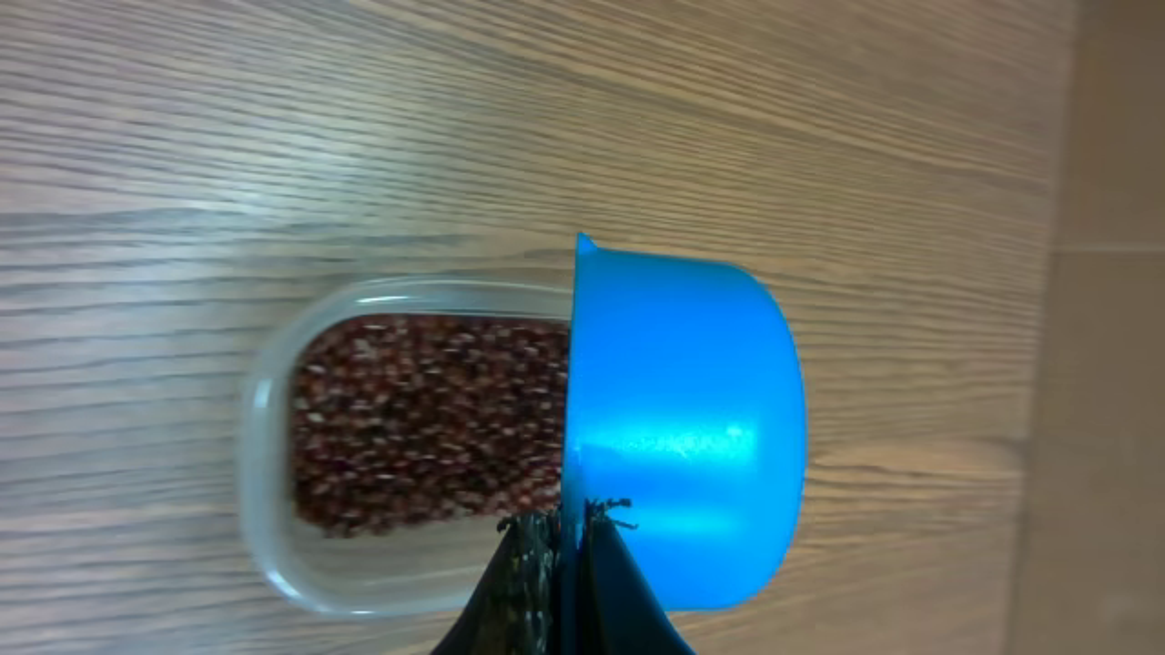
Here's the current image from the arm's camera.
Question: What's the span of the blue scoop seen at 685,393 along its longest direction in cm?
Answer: 6.6

